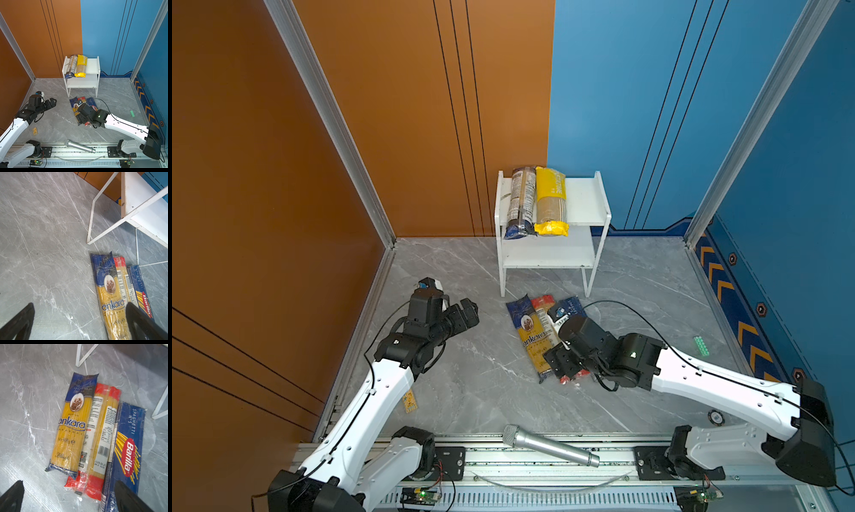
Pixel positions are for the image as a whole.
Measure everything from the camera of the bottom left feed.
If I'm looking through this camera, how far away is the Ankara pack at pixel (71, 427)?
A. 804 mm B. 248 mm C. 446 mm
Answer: B
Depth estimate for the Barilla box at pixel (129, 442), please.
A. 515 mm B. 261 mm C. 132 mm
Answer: B
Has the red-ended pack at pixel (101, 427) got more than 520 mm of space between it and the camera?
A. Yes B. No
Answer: B
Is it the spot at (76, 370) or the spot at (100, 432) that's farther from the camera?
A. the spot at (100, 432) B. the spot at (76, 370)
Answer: B
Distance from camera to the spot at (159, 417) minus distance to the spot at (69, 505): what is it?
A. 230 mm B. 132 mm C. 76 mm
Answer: C
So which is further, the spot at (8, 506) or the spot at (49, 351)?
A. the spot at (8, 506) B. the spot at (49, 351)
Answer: B
